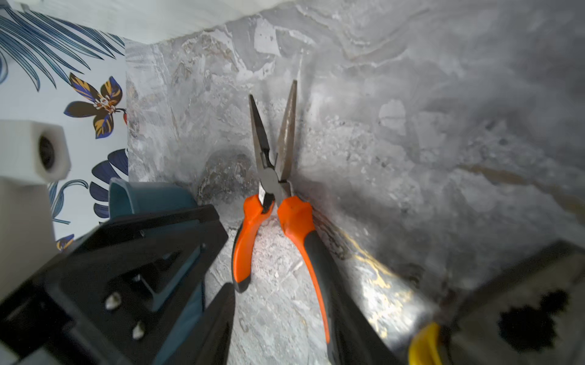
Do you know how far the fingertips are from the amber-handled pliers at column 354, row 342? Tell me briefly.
approx 1.4 in
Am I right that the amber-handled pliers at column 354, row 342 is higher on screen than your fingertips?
no
